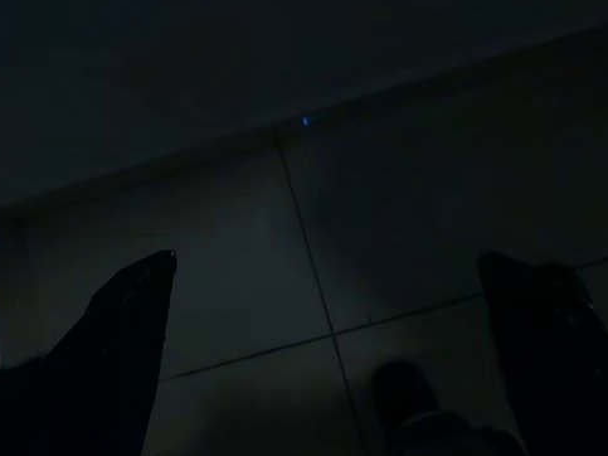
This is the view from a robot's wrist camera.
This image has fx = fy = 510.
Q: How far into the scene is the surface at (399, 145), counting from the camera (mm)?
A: It's 674 millimeters away.
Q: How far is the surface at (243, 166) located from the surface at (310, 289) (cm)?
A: Roughly 18.7 centimeters.
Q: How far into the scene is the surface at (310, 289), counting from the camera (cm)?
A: The surface at (310, 289) sits about 66.4 centimeters away.
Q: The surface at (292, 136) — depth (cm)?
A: Roughly 68.2 centimeters.
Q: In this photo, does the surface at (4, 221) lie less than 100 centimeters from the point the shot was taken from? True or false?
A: True
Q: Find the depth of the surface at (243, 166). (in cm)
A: The depth is 68.3 centimeters.
